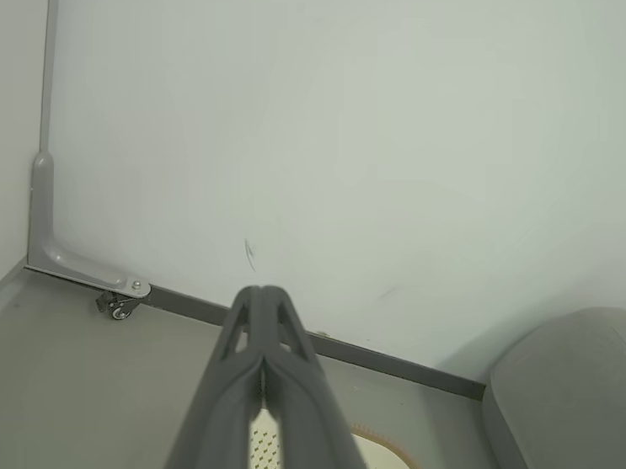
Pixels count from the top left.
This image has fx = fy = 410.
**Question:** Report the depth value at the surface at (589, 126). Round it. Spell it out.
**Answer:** sixty centimetres

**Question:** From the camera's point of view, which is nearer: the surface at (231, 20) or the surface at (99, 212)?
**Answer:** the surface at (231, 20)

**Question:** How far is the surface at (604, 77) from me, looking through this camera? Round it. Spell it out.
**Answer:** fifty-six centimetres

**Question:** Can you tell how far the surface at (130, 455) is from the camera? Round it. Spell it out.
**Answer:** fifty centimetres

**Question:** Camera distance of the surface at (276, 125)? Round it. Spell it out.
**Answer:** fifty-seven centimetres

